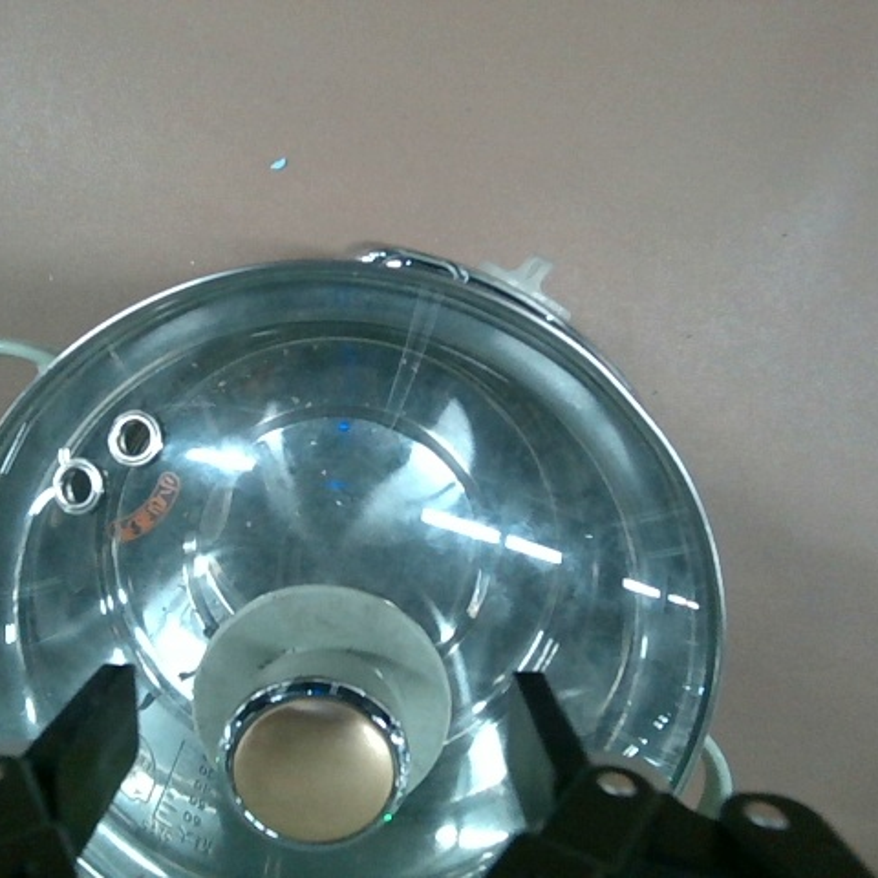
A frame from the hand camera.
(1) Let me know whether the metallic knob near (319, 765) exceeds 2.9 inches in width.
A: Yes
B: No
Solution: B: No
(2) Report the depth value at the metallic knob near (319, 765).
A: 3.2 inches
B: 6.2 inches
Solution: B: 6.2 inches
